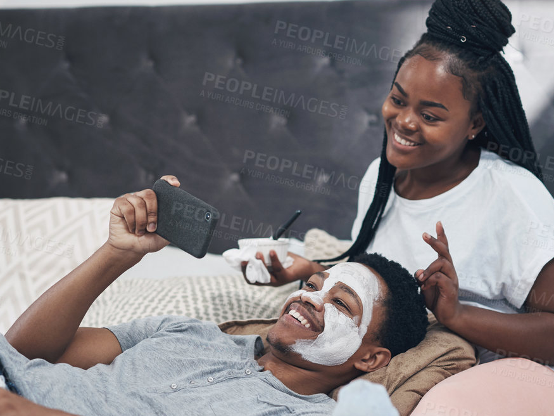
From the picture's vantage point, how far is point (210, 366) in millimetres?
1373

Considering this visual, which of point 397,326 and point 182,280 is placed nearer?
point 397,326

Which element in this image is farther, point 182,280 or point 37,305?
point 182,280

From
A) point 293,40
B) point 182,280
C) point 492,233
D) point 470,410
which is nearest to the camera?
point 470,410

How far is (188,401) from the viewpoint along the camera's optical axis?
50.2 inches

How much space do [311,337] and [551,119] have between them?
4.30 feet

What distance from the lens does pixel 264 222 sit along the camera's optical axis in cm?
251

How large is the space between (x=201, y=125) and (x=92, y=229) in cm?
54

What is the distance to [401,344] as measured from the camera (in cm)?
145

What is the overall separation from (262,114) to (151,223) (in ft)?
3.71

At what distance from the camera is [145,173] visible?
8.58 feet

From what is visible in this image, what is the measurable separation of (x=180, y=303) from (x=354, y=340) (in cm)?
61

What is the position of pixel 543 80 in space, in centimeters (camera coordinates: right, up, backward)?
(76, 36, -236)

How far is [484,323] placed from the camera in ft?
4.79

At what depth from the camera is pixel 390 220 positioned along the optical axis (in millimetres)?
1766

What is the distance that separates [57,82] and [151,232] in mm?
1398

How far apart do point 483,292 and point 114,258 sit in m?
0.70

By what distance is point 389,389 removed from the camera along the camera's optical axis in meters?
1.37

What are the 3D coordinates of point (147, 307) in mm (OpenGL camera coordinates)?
(-301, -232, -1880)

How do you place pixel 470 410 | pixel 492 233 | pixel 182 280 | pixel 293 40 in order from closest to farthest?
pixel 470 410, pixel 492 233, pixel 182 280, pixel 293 40

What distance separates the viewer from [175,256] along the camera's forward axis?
238cm

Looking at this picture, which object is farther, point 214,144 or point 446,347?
point 214,144
